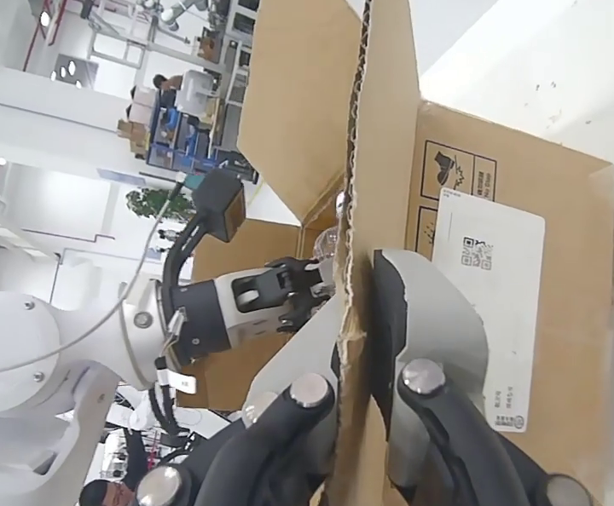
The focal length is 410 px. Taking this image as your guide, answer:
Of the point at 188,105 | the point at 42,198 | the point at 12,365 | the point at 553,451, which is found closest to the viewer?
the point at 553,451

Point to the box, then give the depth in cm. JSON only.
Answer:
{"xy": [515, 292], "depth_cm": 20.8}

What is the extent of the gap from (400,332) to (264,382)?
0.033m

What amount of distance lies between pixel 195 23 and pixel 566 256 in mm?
6076

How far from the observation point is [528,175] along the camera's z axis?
0.220m

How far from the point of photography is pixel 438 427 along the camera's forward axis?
0.074 metres

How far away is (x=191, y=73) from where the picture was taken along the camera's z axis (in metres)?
5.413

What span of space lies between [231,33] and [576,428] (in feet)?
17.683

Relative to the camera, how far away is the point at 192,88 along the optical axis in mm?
5431

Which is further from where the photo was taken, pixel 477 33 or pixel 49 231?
pixel 49 231

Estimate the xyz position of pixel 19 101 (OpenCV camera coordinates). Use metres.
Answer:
(-3.461, -1.809, 5.463)

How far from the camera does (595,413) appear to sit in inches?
8.22

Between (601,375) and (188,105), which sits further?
(188,105)

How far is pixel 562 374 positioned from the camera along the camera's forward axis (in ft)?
0.683

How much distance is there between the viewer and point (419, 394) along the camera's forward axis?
0.257ft

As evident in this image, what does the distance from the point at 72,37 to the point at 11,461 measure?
24.965 feet

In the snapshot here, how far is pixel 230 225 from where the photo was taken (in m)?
0.376

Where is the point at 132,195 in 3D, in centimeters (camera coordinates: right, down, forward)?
(-265.8, -85.1, 676.6)
